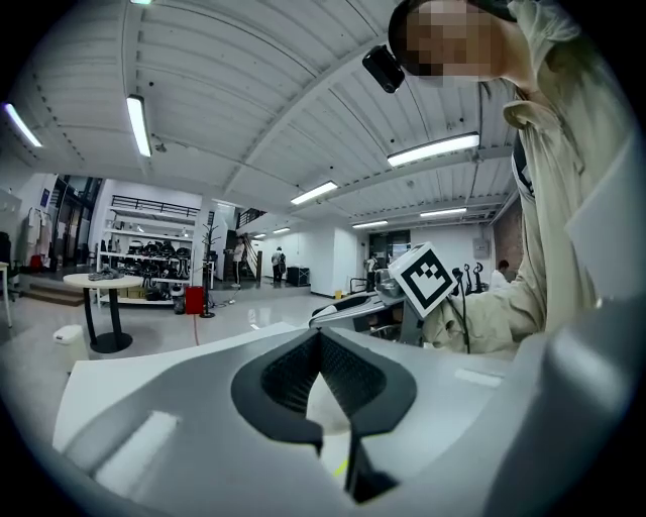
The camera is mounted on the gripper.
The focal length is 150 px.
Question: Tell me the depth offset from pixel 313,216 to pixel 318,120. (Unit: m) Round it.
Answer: about -3.4 metres

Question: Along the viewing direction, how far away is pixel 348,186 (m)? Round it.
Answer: about 3.1 metres

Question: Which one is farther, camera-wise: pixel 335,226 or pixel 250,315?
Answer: pixel 335,226

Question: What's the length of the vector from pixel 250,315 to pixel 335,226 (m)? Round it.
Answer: about 3.4 metres

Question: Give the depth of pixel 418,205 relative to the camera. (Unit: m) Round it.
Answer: about 3.7 metres

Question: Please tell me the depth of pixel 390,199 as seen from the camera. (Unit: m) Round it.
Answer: about 3.6 metres

